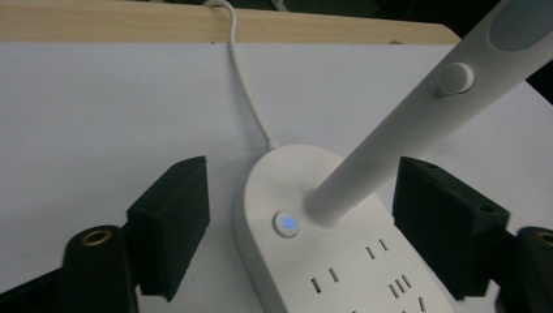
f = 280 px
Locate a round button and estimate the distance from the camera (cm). <287, 222>, 16.1 centimeters
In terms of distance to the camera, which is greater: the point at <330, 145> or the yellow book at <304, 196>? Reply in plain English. I can't spot any yellow book.
